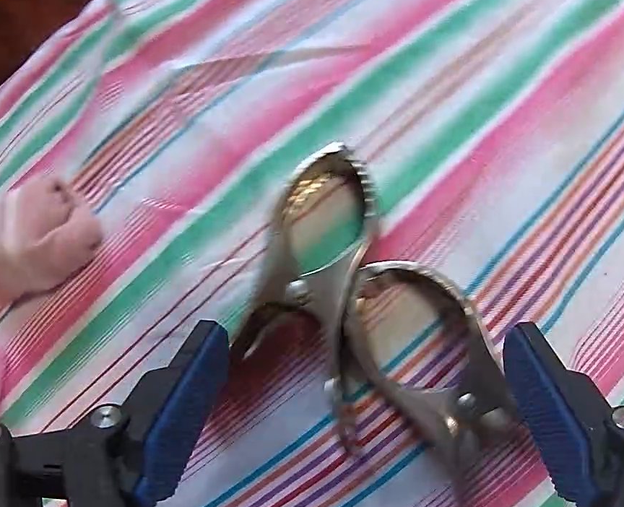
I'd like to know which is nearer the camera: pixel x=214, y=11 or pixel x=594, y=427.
Closer: pixel x=594, y=427

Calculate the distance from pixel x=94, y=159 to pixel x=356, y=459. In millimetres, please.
Close to 183 mm.

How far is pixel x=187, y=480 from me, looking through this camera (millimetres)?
Around 154 mm.

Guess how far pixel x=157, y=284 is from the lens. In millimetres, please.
About 178 mm from the camera.

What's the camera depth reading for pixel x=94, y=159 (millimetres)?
The camera is 205 mm from pixel x=94, y=159.

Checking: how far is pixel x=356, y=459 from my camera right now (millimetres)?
About 141 mm from the camera.

